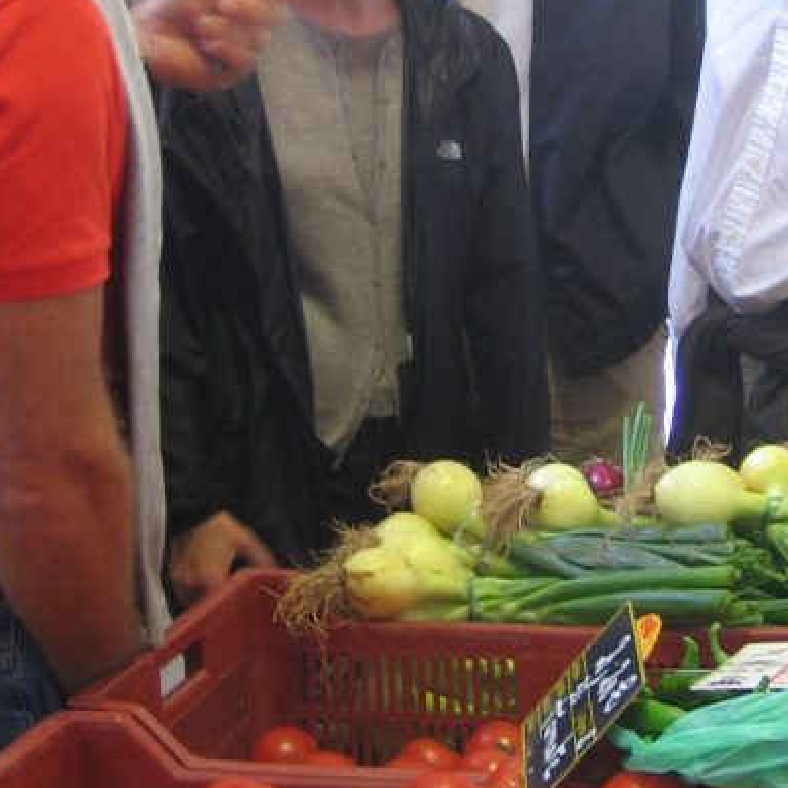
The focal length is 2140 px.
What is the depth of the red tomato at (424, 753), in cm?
202.1
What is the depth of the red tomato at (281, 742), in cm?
206.4
